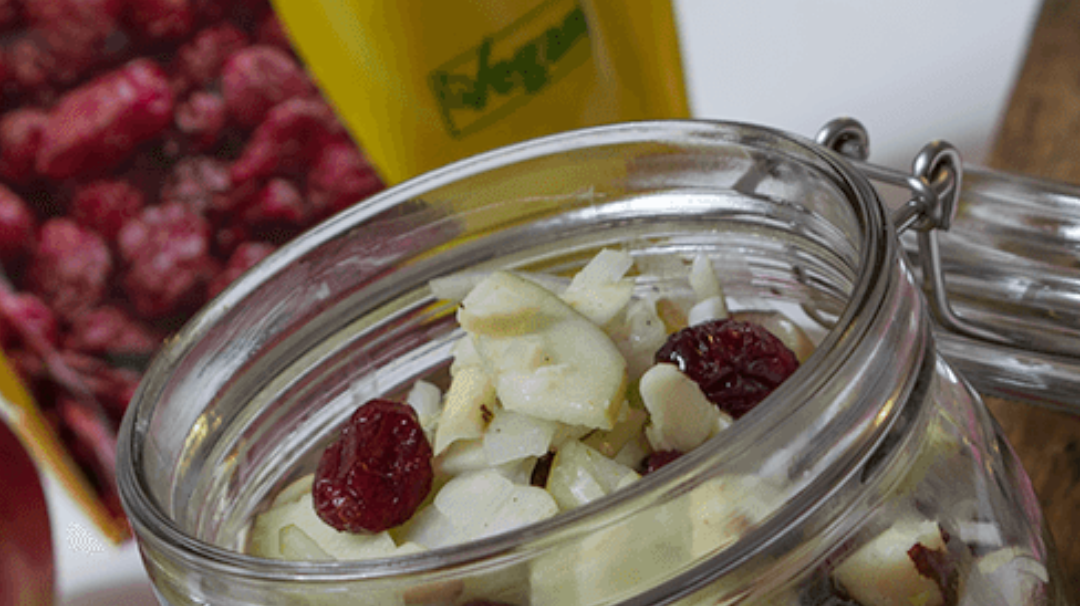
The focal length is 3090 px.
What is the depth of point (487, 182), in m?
0.41
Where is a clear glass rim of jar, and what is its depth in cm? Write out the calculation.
Position in the image: (791, 414)
Edges: (118, 461), (919, 306)
Size in the image = sqrt((919 - 118)^2 + (461 - 306)^2) = 816 px
Physical size: about 9.4 cm
Depth = focal length * physical size / size in the image = 3090 * 9.4 / 816 = 35.6 cm
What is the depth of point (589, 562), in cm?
33.2
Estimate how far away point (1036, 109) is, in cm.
53.0
